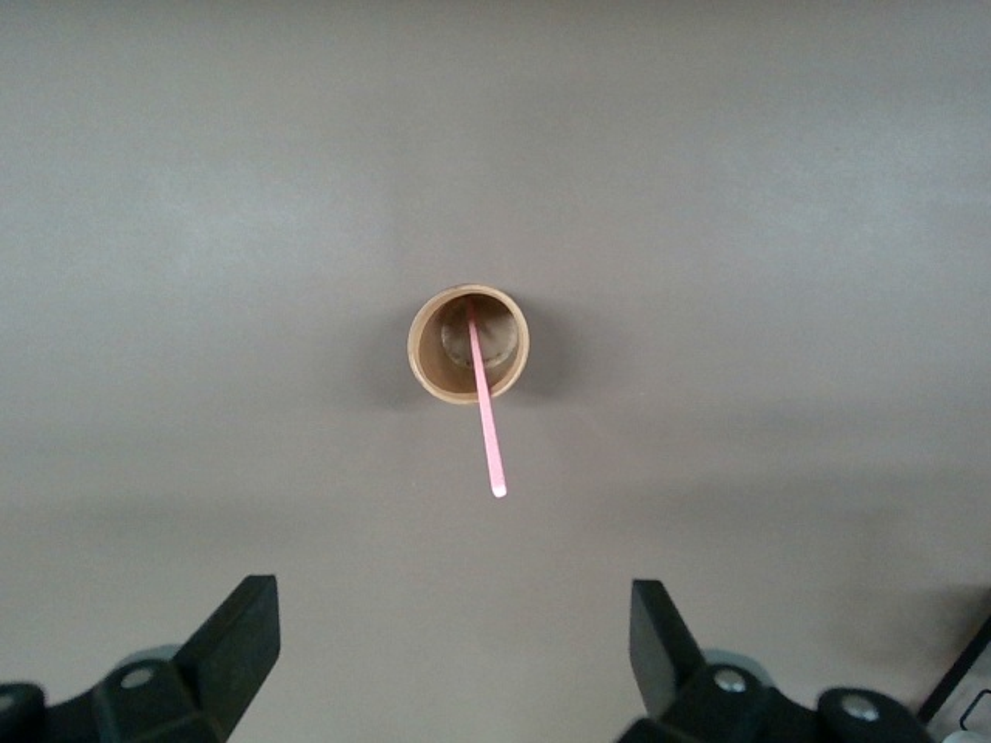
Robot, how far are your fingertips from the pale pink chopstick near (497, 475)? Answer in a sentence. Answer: Measured at the fingertips, my distance to the pale pink chopstick near (497, 475) is 179 millimetres.
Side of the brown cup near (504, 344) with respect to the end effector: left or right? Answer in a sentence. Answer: Measured against the claw, the brown cup near (504, 344) lies right.
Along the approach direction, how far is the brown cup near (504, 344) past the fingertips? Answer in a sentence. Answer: Along the gripper's pointing direction, the brown cup near (504, 344) lies ahead of the fingertips by 361 millimetres.
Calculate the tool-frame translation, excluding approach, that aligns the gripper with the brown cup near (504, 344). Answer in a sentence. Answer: The in-plane displacement from the gripper axis to the brown cup near (504, 344) amounts to 18 millimetres to the right and 44 millimetres up.
